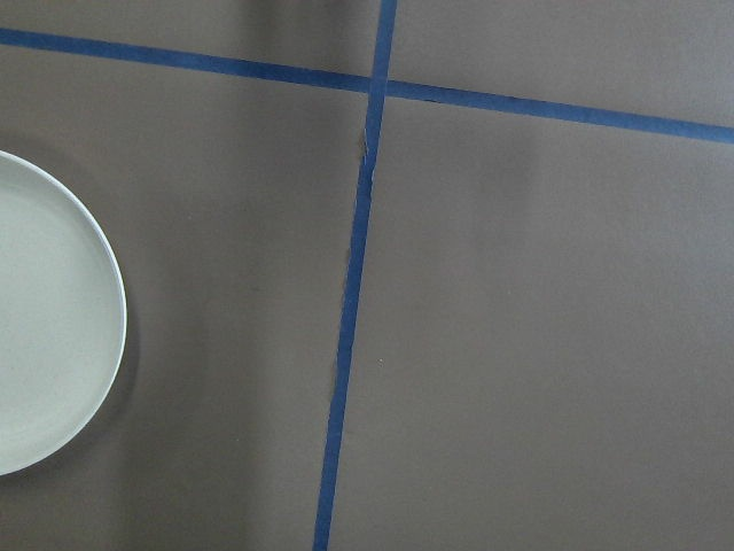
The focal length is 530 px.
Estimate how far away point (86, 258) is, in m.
0.33
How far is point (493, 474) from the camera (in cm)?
35.8
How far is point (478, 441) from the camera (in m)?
0.36
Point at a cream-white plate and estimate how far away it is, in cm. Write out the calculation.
Pixel: (62, 292)
Edge pixels: (63, 186), (63, 445)
Size in pixels = 445 − 186 = 259 px
Actual size ≈ 16.0 cm
Distance = focal length × actual size / size in pixels = 530 × 16.0 / 259 = 32.7 cm
